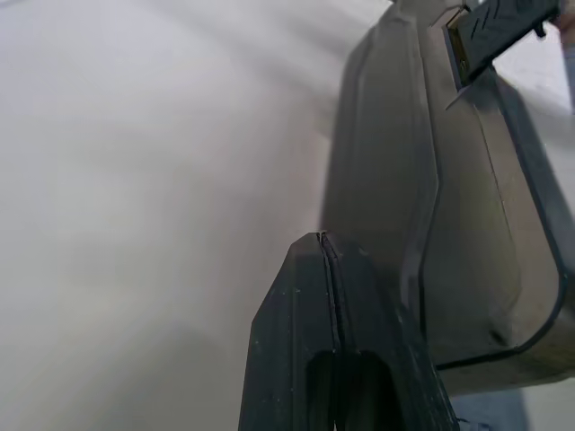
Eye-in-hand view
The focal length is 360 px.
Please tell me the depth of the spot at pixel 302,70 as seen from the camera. 24.4 cm.
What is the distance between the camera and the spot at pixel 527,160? 9.7 cm.
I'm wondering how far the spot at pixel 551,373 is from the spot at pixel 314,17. 30.2 cm.
